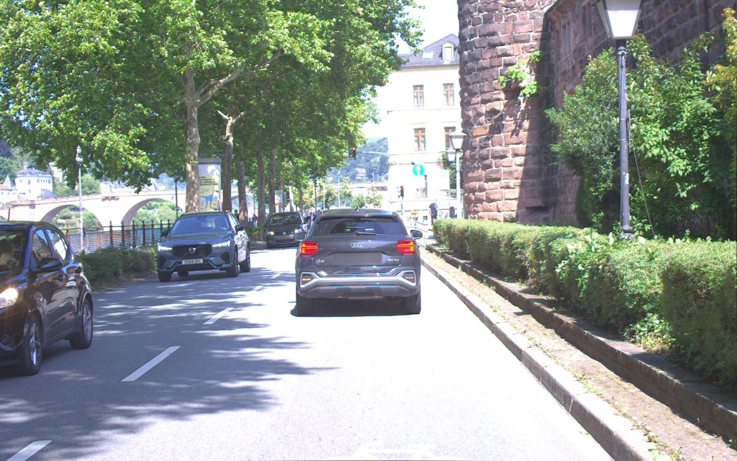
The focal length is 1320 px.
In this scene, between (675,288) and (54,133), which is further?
(54,133)

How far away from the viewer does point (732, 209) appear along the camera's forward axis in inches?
957

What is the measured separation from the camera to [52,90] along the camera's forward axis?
50.3 metres

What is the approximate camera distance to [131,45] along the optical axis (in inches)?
1905

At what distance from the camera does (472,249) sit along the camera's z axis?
103 feet

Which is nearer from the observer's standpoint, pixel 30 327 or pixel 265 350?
pixel 30 327

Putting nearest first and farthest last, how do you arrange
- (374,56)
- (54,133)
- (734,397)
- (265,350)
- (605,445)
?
(734,397), (605,445), (265,350), (54,133), (374,56)

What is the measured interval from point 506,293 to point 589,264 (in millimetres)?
6732

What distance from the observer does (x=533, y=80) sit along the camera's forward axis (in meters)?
50.2

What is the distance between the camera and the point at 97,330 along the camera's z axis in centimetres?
1515

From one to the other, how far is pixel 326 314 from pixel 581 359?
741 centimetres

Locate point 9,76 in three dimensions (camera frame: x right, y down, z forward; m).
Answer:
(-14.04, -5.83, 51.79)

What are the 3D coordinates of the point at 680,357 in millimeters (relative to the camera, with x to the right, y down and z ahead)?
(2374, 983, 9926)

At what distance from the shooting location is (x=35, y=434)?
9101mm

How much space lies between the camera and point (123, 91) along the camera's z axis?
50007 millimetres

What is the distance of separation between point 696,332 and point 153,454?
3.69 metres

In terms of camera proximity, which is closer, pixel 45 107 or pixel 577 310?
pixel 577 310

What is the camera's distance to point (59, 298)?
13.1 meters

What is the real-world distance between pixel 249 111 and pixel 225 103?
56.9 feet

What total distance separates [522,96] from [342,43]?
9.31m

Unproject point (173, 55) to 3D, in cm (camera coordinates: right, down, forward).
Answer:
(-852, -748, 5817)

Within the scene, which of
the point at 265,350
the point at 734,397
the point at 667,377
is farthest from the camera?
the point at 265,350

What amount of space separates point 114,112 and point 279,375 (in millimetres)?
39114
